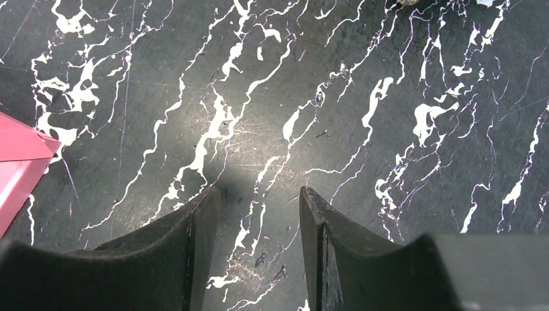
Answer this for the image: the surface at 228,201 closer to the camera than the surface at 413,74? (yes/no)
Yes
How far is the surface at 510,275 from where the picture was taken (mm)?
31
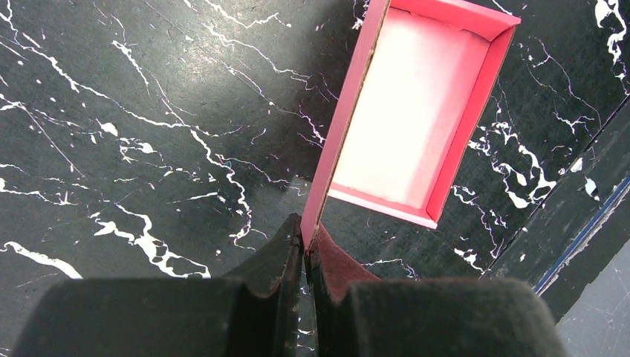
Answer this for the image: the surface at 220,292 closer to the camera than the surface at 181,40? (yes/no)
Yes
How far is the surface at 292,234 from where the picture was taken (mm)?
115
